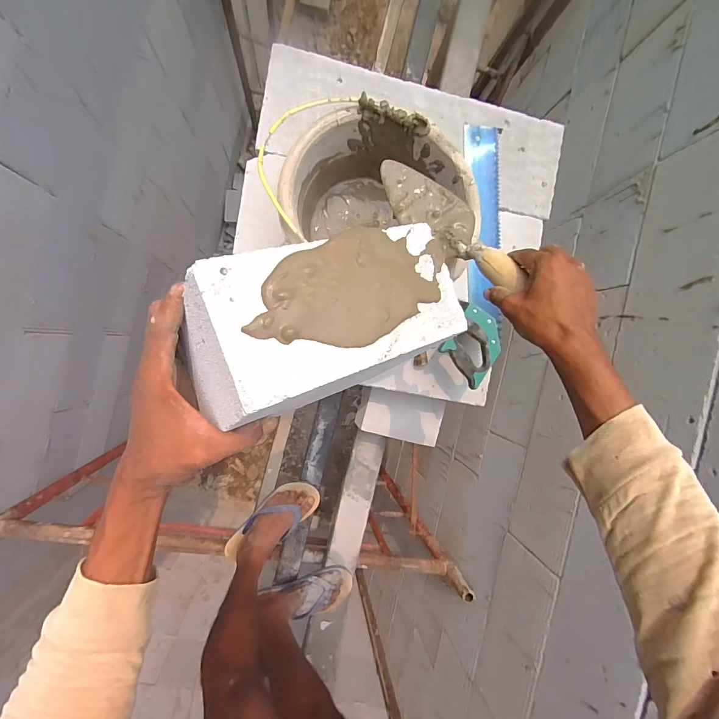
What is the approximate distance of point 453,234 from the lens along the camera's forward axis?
50.9 centimetres

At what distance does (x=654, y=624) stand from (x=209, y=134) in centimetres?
253.4

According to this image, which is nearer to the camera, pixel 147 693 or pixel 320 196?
pixel 320 196

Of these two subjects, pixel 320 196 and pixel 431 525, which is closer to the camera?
pixel 320 196

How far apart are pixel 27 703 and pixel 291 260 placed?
0.363 meters

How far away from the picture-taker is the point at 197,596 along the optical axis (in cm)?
176.8

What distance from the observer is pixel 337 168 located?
65.4 centimetres

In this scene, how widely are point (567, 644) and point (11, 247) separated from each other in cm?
148.3

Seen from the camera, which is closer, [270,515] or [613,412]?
[613,412]

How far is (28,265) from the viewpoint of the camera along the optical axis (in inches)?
38.67

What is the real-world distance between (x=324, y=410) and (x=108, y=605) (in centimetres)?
77.5

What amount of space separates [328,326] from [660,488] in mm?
270

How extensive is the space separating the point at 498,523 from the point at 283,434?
2.075ft

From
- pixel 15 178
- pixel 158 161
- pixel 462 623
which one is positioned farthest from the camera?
pixel 158 161

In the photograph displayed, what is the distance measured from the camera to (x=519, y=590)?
88.5 cm

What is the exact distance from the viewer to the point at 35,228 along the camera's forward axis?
0.973 m

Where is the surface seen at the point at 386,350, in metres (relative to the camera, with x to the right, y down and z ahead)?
(0.019, -0.006, 0.277)

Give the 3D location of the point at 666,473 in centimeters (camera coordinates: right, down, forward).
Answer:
(22.9, 8.5, 28.5)

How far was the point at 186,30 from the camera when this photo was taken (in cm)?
157.2

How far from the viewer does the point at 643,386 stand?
709 millimetres

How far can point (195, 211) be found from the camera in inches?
80.37

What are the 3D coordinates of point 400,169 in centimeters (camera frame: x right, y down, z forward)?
(5.7, -26.1, 52.5)

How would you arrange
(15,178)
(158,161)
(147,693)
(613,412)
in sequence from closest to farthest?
(613,412), (15,178), (147,693), (158,161)
